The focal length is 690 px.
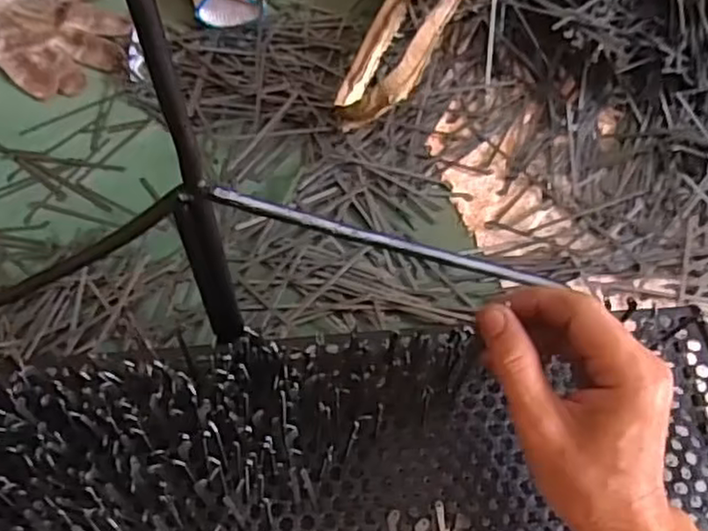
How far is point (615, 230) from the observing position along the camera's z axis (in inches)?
22.81

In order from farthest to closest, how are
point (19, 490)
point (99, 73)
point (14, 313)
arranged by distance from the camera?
1. point (99, 73)
2. point (14, 313)
3. point (19, 490)

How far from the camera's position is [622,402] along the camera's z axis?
28.8 cm

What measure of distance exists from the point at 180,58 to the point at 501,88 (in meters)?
0.307

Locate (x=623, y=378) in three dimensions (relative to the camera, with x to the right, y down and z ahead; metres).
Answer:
(0.112, 0.048, 0.290)

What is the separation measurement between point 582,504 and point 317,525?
14.6 centimetres

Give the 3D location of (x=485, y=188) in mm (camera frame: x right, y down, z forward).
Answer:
(112, -63, 605)

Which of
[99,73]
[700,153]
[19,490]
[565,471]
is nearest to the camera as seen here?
[565,471]

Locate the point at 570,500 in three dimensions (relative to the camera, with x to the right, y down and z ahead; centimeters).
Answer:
(9.5, 10.5, 29.8)

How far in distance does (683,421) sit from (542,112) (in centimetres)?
32.1

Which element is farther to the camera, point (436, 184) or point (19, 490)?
point (436, 184)

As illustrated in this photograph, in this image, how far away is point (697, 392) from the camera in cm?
42.4

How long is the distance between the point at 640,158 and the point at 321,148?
273 mm

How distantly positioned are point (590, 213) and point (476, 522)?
0.987 ft

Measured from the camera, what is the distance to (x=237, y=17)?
0.713 meters

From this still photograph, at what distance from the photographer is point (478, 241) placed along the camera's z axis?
578 millimetres

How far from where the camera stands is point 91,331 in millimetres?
522

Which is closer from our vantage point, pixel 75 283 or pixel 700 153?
pixel 75 283

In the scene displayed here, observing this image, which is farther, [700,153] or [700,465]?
[700,153]

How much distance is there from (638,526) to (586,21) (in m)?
0.480

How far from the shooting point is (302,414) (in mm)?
387

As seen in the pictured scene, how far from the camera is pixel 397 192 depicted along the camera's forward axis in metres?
0.599

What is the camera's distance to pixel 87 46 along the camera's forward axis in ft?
2.244
